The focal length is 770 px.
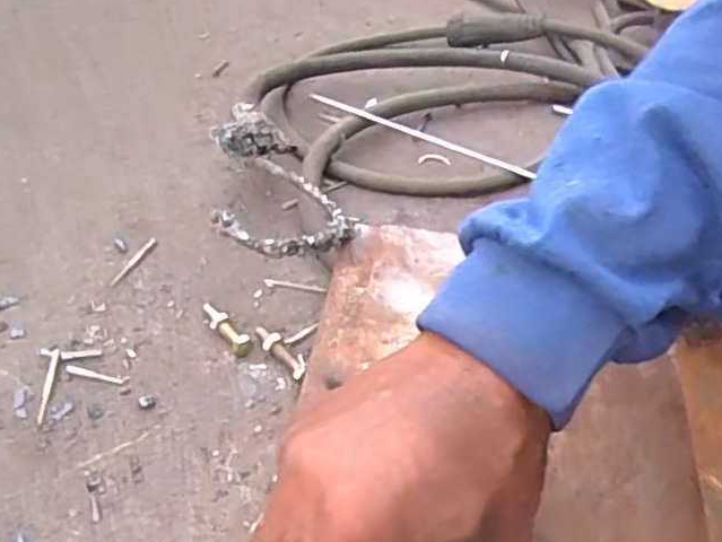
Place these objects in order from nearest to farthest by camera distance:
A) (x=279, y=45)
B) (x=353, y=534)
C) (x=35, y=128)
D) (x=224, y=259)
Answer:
(x=353, y=534) → (x=224, y=259) → (x=35, y=128) → (x=279, y=45)

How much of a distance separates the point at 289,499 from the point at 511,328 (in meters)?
0.09

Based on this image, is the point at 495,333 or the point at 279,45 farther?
the point at 279,45

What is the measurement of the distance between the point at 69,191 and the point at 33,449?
8.61 inches

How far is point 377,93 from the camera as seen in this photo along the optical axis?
0.70m

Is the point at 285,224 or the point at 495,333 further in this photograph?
the point at 285,224

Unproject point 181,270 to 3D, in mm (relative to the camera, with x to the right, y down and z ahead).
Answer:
(-117, 0, 496)

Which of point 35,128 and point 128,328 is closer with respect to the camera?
point 128,328

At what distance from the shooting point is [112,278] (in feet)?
1.60

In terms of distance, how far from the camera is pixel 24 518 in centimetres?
36.5

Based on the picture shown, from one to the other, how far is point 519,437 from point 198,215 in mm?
348

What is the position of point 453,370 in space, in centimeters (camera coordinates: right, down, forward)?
(3.0, 3.2, 25.7)

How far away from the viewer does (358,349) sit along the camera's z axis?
16.11 inches

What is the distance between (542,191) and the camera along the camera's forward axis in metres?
0.27

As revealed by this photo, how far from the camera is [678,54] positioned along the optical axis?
27.3cm

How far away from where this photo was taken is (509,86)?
0.67m

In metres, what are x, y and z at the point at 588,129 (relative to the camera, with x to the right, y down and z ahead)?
(0.080, -0.051, 0.279)

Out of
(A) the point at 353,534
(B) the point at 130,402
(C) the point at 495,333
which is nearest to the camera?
(A) the point at 353,534

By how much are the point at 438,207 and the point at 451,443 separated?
1.115ft

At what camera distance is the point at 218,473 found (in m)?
0.39

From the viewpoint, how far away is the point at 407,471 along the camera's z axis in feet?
0.76

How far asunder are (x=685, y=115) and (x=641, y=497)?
0.19 m

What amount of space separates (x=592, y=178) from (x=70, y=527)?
0.28 meters
